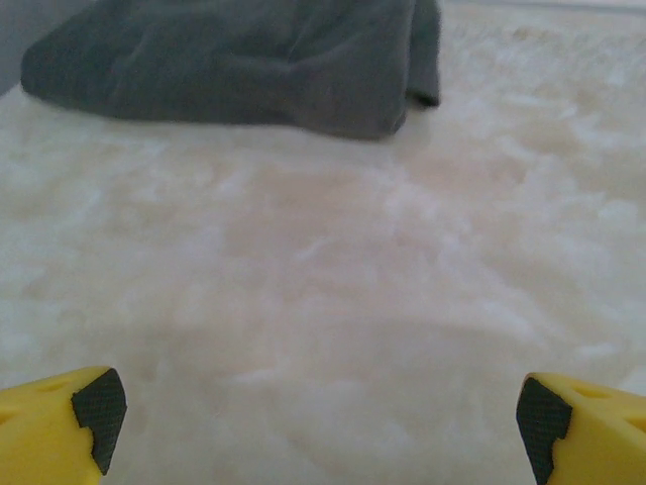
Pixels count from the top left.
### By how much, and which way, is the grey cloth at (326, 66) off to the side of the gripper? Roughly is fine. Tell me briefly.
Probably 3 millimeters to the right.

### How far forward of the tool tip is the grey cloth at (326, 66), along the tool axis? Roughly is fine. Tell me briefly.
160 millimeters ahead.

